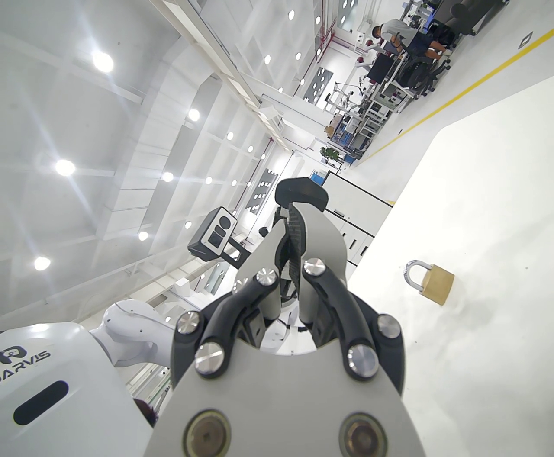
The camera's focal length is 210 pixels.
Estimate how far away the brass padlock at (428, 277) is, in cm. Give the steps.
Actual span ≈ 4.4 cm
Edge pixels: (420, 293), (435, 264)
Apparent span = sqrt((435 - 420)^2 + (293 - 264)^2) = 33 px
Depth = focal length * actual span / apparent span = 210 * 4.4 / 33 = 28.0 cm
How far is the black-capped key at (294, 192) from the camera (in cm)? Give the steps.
Actual span ≈ 6.1 cm
Edge pixels: (275, 190), (328, 196)
Apparent span = sqrt((328 - 275)^2 + (196 - 190)^2) = 53 px
Depth = focal length * actual span / apparent span = 210 * 6.1 / 53 = 24.2 cm
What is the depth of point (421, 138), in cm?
268.7
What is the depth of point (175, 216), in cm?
487.5
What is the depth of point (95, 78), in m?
2.394
